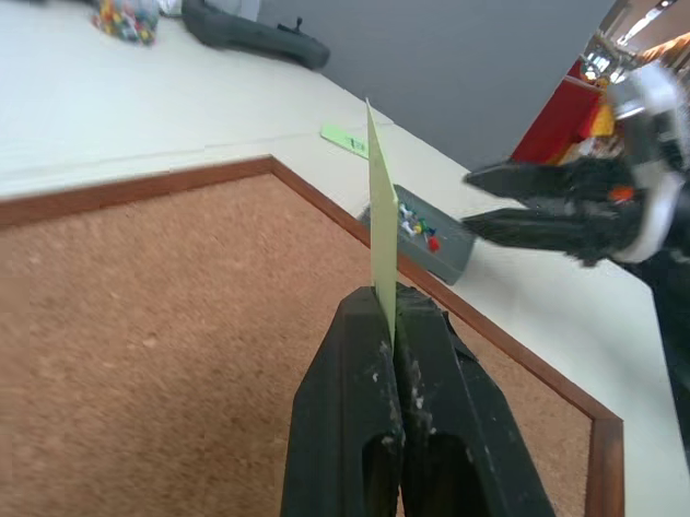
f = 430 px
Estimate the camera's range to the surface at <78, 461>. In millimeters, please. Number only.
125
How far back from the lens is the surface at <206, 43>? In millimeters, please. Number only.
523
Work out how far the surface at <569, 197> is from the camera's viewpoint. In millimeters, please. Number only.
292
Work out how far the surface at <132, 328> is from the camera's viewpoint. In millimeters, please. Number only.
167
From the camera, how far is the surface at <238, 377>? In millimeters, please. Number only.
170
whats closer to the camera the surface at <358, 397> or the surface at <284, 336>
surface at <358, 397>
